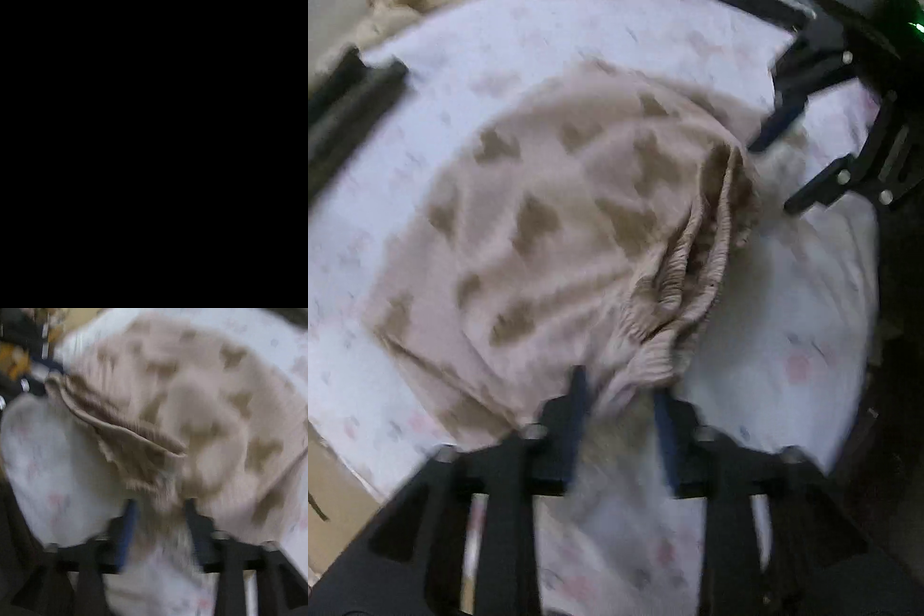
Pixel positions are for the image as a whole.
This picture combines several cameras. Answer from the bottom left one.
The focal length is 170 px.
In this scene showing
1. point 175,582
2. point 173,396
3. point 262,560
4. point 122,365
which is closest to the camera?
point 262,560

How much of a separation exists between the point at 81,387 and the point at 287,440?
235 millimetres

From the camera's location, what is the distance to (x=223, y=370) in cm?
19.3

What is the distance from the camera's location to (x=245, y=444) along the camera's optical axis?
155 mm

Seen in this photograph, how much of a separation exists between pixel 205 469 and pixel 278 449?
0.283ft

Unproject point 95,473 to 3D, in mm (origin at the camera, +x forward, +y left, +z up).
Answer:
(186, 65, -12)

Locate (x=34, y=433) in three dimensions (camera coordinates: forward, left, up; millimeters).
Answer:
(209, 178, 41)

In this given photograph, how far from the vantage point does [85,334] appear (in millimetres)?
279

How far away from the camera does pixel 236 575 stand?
5.2 centimetres

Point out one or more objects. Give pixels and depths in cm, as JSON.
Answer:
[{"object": "pants", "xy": [210, 400], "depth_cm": 17.0}]

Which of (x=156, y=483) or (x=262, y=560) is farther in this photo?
(x=156, y=483)

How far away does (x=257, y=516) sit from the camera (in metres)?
0.145

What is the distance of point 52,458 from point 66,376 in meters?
0.106

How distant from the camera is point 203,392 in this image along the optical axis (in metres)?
0.174

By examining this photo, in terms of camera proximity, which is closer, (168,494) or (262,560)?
(262,560)

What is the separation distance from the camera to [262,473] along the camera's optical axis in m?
0.147

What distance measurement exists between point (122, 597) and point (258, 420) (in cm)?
24.7

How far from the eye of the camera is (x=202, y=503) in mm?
149
